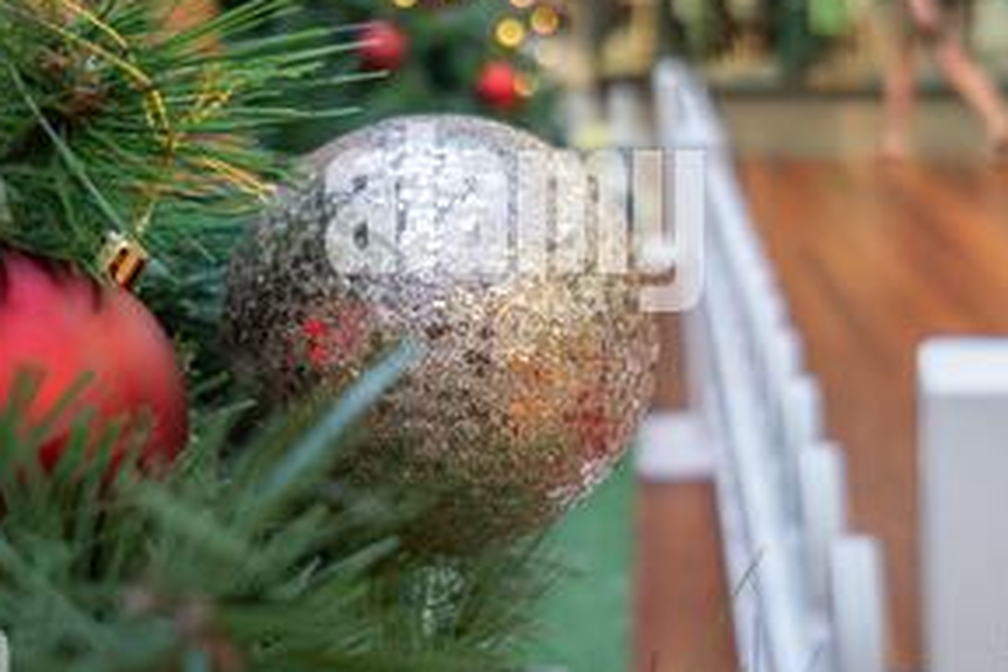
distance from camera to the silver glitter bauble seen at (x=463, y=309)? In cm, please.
roughly 77.6 cm
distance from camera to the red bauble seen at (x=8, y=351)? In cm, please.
roughly 68.8 cm
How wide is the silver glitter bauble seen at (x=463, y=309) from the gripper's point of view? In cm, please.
roughly 10.0 cm
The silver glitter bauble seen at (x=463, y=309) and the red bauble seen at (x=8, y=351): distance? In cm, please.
roughly 12.8 cm
